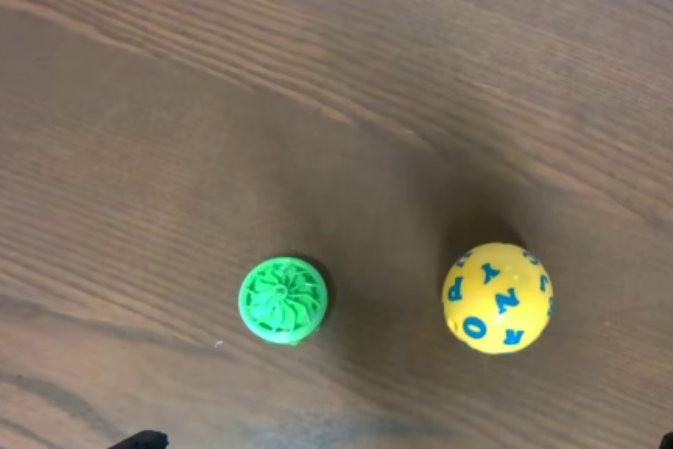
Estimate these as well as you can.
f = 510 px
[request] Starting at the middle of the photo, does the path to the yellow ball head towards or away from the right border?
[reply] Towards.
[request] If the arm slides the green ridged toy to the right in the image, does that move it toward or away from the yellow ball?
[reply] Toward.
